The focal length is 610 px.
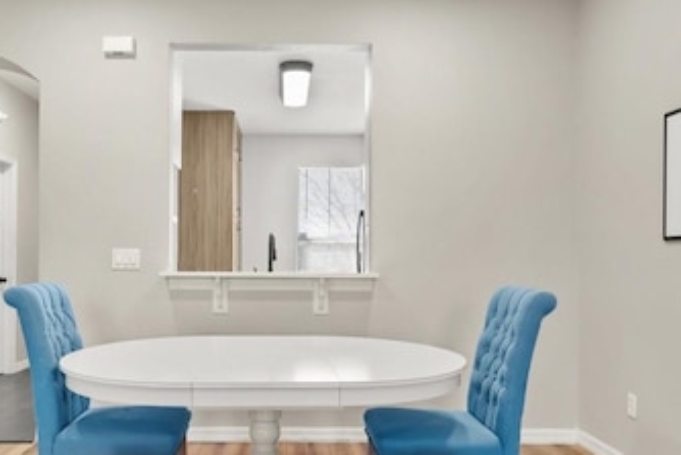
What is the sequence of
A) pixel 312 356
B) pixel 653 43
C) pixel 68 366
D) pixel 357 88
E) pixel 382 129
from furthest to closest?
pixel 357 88, pixel 382 129, pixel 653 43, pixel 312 356, pixel 68 366

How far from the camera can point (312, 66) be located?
5.07m

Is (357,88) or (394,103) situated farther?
(357,88)

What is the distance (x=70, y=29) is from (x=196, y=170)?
9.85 ft

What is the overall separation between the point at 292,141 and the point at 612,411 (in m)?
5.20

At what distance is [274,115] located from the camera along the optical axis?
6.62 meters

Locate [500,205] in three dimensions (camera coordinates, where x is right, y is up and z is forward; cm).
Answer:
(90, 12, 362)

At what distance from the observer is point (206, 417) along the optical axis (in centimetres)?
339

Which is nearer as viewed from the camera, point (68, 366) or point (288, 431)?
point (68, 366)

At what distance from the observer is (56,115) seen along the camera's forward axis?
11.0 ft

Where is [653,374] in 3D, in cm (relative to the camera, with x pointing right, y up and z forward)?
(141, -68, 289)

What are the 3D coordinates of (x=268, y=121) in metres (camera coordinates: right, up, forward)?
(-0.84, 1.17, 6.90)

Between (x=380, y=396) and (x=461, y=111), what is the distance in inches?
90.5

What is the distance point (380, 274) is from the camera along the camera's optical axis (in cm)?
353

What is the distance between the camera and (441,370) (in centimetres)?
190

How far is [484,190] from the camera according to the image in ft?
11.9

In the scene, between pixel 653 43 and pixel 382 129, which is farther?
pixel 382 129

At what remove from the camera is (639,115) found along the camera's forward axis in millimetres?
3102

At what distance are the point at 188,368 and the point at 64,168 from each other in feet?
6.46

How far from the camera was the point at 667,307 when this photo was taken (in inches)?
111

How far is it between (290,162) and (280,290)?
427 cm

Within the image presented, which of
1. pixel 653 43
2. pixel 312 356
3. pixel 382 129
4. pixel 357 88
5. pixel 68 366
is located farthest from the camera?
pixel 357 88

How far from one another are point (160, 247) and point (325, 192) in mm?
4271
